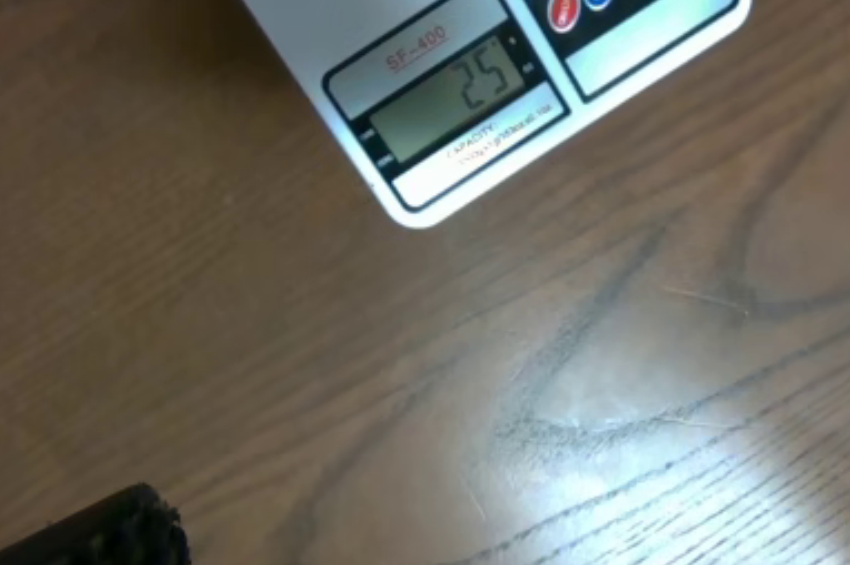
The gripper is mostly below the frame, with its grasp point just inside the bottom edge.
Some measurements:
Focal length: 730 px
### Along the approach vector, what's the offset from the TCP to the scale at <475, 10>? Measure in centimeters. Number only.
18.8

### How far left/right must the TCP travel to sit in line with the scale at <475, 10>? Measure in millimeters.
18 left

